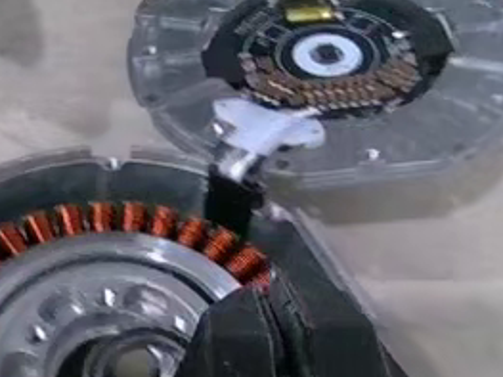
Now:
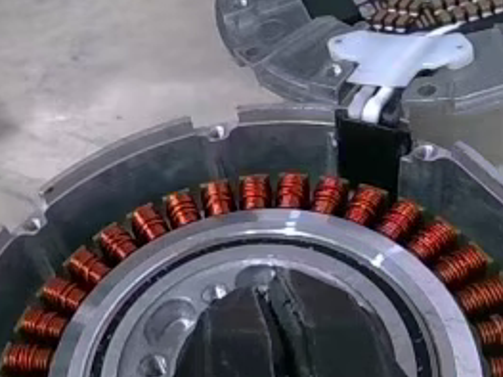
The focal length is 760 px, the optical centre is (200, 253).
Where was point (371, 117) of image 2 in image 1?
[237, 176]
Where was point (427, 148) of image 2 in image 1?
[274, 209]
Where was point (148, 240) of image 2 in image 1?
[37, 242]
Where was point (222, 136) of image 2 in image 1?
[115, 167]
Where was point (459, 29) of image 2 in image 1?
[319, 115]
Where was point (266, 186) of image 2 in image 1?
[144, 214]
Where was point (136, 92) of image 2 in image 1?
[49, 98]
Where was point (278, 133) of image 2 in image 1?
[161, 172]
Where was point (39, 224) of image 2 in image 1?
out of view
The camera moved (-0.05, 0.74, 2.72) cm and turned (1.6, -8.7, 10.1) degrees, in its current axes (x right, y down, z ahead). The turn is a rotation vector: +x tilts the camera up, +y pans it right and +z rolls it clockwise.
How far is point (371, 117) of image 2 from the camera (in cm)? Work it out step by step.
Match in image 1: (237, 176)
Lens distortion: small
Without the rotation = (237, 176) rotated by (-1.6, 8.7, -10.1) degrees = (341, 181)
Shift in y = 181 - 117 = 64 px
Pixels from centre = 181 - 253 = -72 px
Depth = (focal length * move down - pixels from centre * move ahead) / shift = (760 * 0.74 - (-72) * 2.72) / 64 = (562.4 - (-195.84)) / 64 = 758.24 / 64 = 11.8 cm
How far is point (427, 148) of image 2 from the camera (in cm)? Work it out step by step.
Match in image 1: (274, 209)
Lens distortion: small
Without the rotation = (274, 209) rotated by (-1.6, 8.7, -10.1) degrees = (385, 206)
Shift in y = 206 - 148 = 58 px
Pixels from centre = 206 - 253 = -47 px
Depth = (focal length * move down - pixels from centre * move ahead) / shift = (760 * 0.74 - (-47) * 2.72) / 58 = (562.4 - (-127.84)) / 58 = 690.24 / 58 = 11.9 cm
